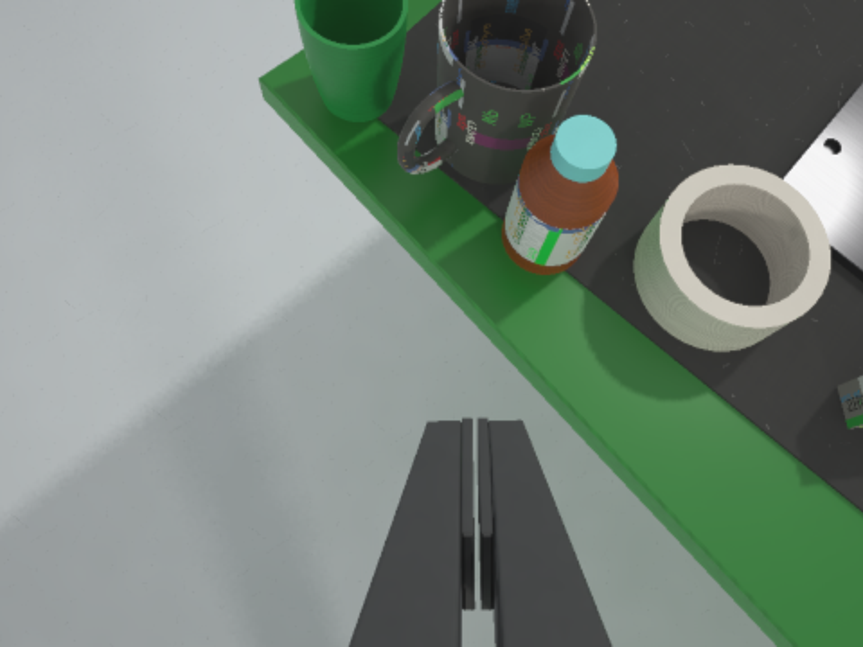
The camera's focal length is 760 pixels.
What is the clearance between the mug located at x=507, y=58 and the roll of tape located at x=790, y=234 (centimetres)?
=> 7.7
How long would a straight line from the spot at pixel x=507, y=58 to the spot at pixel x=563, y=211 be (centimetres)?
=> 14.4
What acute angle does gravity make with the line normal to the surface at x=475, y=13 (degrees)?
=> 88
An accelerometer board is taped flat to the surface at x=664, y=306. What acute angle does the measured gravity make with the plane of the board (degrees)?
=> 0
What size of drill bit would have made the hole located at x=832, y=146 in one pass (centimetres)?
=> 1.3
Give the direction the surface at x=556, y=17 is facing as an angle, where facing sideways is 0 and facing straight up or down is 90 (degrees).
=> 2
